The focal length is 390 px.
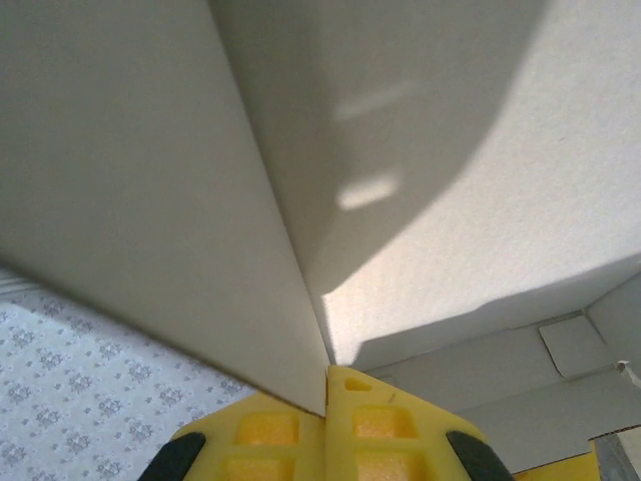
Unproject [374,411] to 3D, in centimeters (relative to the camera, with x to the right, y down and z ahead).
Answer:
(0.9, 3.1, 7.1)

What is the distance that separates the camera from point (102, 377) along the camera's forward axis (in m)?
0.829

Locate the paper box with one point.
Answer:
(451, 201)

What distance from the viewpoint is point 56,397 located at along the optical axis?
819 millimetres

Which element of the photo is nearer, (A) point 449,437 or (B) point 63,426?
(A) point 449,437

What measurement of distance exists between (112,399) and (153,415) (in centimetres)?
9.8

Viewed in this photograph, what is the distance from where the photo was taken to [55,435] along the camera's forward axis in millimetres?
795

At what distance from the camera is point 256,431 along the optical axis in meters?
0.072

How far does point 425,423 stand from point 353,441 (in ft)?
0.045

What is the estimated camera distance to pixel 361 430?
0.069 meters

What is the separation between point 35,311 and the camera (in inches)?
34.61

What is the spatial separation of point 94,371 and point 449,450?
0.960 metres

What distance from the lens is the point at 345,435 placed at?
0.062m

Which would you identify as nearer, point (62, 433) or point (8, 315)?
point (62, 433)

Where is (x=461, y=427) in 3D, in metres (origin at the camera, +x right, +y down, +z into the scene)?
(0.023, 0.031, 0.065)

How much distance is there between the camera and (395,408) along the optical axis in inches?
2.81

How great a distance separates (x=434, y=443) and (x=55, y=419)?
0.999 metres
